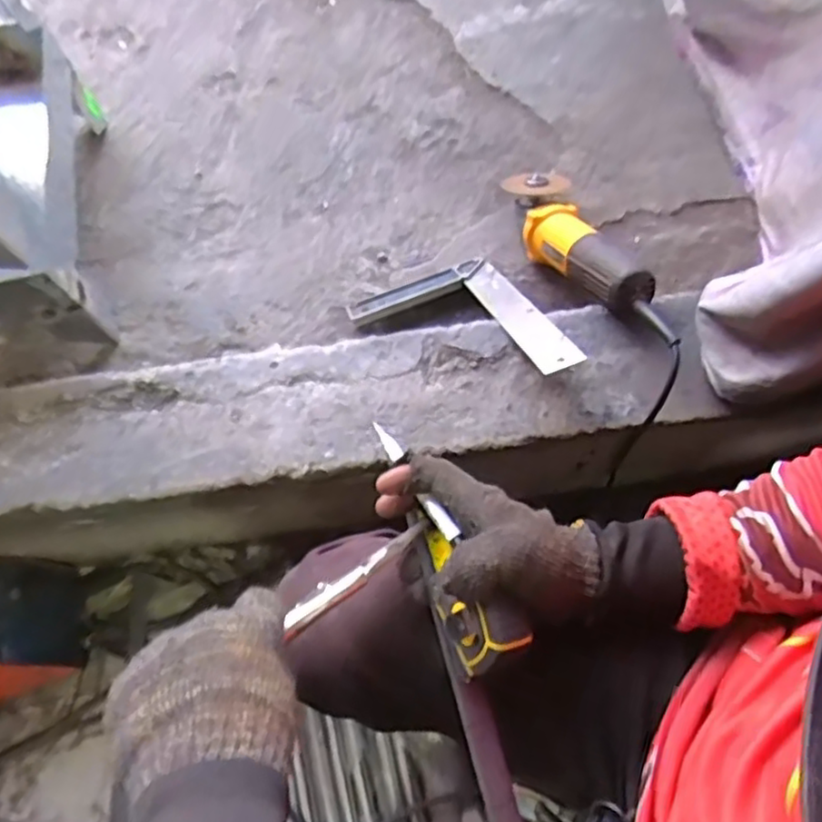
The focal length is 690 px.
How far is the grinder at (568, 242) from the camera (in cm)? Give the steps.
Opposite edges: (511, 175), (630, 309)
Actual size: about 21.0 cm
Size in pixels = sqrt((630 - 511)^2 + (309 - 175)^2) = 179 px
Distance from the camera = focal length * actual size / size in pixels = 690 * 21.0 / 179 = 80.9 cm
